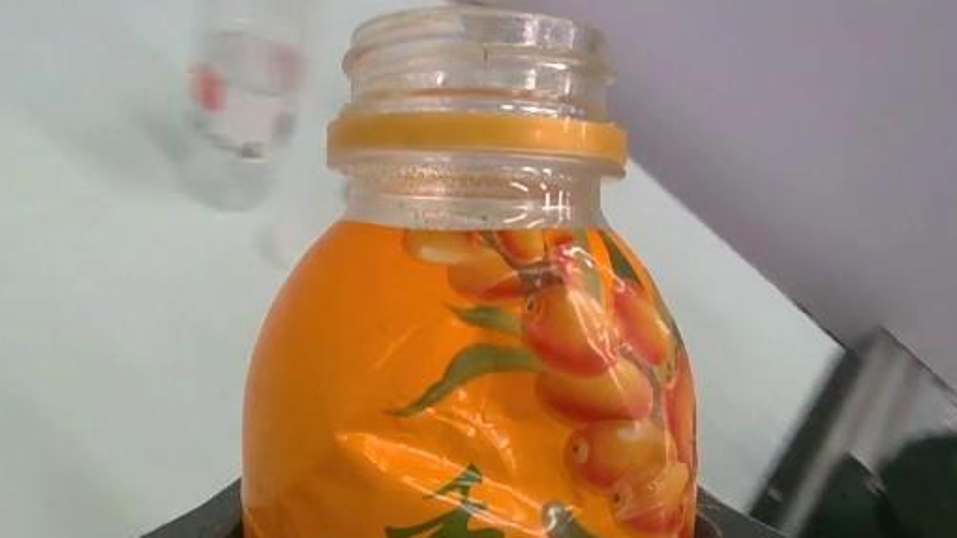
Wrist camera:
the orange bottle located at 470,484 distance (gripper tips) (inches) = 2.5
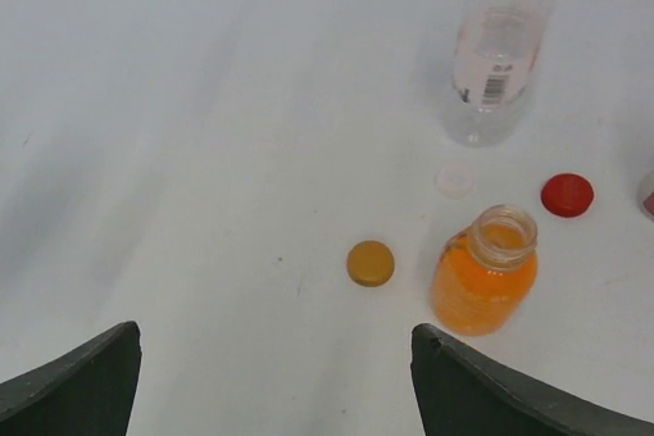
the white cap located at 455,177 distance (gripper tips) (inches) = 14.4
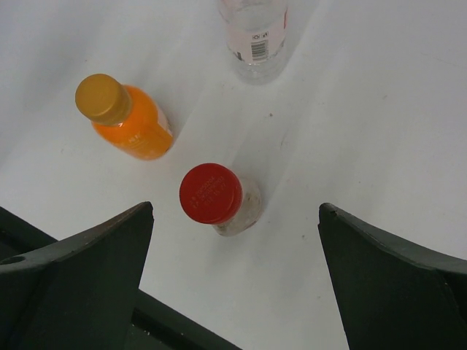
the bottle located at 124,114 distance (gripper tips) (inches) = 6.1
